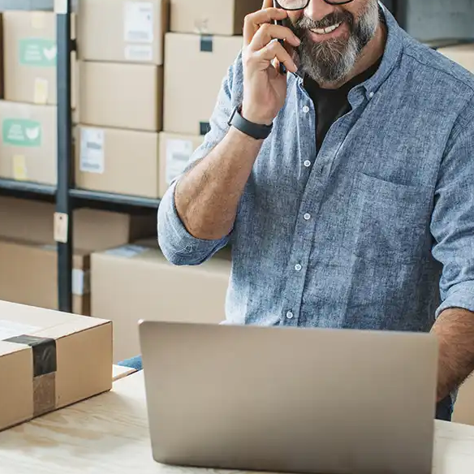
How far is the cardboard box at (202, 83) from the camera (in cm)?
324.4
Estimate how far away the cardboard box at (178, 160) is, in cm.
329.3
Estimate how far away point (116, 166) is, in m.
3.408
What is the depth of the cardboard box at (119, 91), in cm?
336.7
